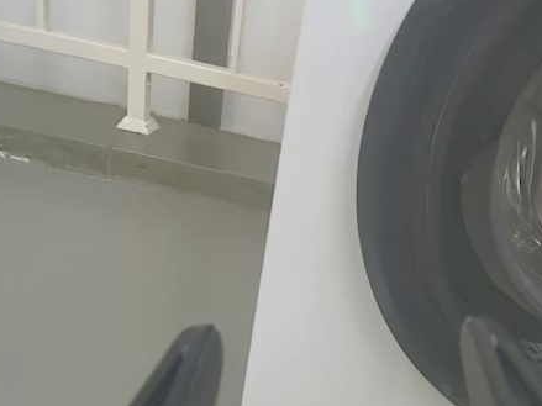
Operator: How much larger is the depth of the spot at (348,375) than that of the spot at (363,10)?
Robot: 4.9 inches
Operator: Of the two, the spot at (105,364) and the spot at (183,273), which one is farther back?
Robot: the spot at (183,273)
Operator: Please report the distance between the lens and the spot at (194,302).
Robot: 37.2 inches
